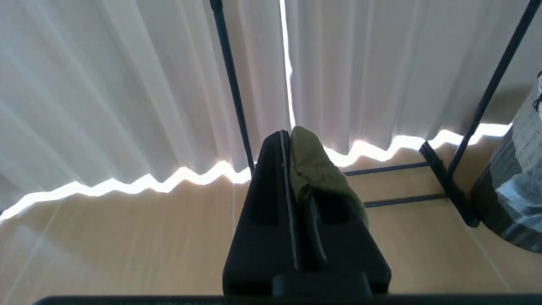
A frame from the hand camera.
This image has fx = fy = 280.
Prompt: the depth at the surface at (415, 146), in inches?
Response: approx. 48 inches

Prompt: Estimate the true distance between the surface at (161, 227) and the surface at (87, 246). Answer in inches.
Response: approx. 12 inches

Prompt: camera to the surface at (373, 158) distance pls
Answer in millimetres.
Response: approx. 1201 millimetres

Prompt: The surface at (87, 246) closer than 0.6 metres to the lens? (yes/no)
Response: no

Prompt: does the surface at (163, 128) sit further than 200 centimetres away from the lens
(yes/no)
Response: no

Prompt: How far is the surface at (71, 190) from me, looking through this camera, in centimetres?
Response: approx. 130 centimetres

